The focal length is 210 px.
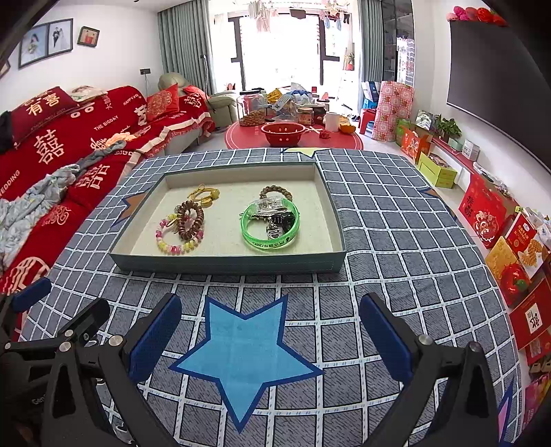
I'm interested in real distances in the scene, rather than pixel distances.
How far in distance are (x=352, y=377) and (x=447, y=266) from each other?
0.20 metres

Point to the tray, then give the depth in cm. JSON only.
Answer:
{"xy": [227, 264], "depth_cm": 21.6}

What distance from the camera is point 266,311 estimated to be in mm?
200

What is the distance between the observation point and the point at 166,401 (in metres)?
0.13

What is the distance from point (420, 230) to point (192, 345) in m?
0.34

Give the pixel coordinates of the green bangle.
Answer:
(270, 226)

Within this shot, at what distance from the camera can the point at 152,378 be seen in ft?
0.47

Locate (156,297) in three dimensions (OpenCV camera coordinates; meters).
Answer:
(-0.130, 0.072, 0.212)

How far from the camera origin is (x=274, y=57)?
329.9 cm

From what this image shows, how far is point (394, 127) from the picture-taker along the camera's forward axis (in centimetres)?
198.0

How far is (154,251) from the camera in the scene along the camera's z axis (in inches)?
10.32

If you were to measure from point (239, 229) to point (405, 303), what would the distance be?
0.23 m

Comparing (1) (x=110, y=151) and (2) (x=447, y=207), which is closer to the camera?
(2) (x=447, y=207)

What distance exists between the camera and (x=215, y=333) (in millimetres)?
184

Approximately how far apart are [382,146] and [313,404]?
8.232 feet

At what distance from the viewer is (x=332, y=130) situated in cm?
97.2

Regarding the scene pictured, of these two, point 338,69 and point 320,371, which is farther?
point 338,69

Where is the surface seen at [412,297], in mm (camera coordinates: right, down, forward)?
(160, 71, 191)

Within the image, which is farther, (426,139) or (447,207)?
(426,139)
